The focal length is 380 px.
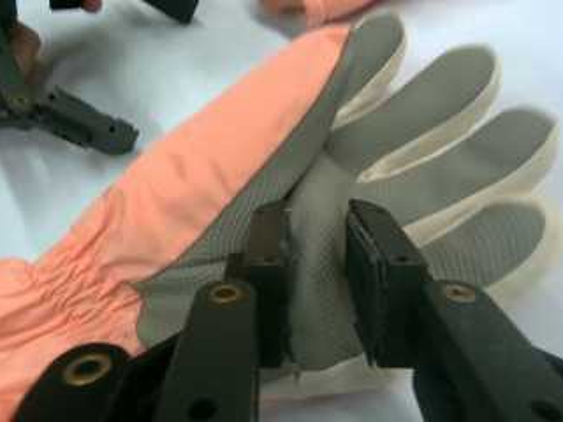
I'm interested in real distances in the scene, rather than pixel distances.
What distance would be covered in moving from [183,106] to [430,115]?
0.126 m

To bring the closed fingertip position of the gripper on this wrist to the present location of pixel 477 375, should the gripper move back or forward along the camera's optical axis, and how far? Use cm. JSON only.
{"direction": "back", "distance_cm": 6.1}

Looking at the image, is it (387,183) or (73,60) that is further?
(73,60)

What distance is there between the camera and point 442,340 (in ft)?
0.200

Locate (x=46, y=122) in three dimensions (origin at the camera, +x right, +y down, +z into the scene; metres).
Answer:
(-0.105, -0.040, 0.170)

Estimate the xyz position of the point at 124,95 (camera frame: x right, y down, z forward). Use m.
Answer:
(-0.089, -0.066, 0.217)

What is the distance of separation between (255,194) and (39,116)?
4.52 inches

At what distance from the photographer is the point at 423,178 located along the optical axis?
0.417ft

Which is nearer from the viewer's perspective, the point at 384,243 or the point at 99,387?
the point at 99,387

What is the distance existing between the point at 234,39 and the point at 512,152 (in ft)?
0.523

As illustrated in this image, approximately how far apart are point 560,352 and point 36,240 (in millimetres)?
219

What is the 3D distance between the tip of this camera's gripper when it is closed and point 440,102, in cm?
6.8

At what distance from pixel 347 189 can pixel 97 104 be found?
0.165 meters

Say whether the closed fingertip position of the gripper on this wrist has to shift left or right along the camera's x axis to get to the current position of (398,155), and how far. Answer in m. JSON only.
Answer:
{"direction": "right", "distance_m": 0.032}

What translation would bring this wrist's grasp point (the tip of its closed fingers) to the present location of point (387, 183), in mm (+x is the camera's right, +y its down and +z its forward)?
(26, -16, 17)

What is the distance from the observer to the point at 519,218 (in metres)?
0.103

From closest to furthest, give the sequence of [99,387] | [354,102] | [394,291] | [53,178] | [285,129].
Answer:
[99,387]
[394,291]
[285,129]
[354,102]
[53,178]

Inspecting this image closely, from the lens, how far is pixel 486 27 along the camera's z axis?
179mm

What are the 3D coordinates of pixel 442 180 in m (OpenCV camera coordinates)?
(0.052, -0.010, 0.123)

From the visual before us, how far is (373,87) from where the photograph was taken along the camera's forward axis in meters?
0.155

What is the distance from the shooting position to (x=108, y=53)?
23.8 centimetres

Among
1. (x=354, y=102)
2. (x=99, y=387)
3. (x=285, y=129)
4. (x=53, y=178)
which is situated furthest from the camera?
(x=53, y=178)

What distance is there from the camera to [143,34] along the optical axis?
9.36 inches

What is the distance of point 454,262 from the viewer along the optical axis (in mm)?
101

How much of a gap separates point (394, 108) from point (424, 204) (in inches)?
1.74

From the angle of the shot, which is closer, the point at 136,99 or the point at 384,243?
the point at 384,243

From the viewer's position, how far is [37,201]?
19.7 centimetres
